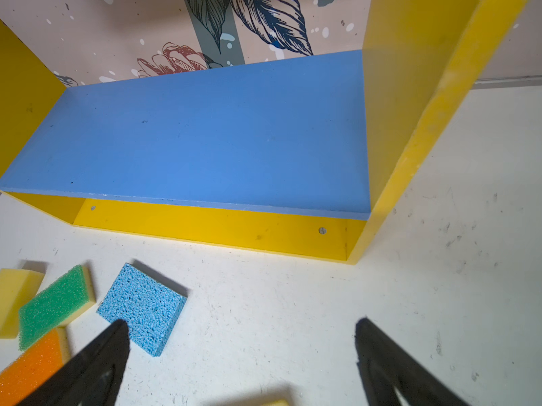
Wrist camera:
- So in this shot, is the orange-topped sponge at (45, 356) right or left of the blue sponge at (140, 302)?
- Left.
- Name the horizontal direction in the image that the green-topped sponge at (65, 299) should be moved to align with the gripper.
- Right.
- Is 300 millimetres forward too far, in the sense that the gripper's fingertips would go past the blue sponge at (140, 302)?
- Yes.
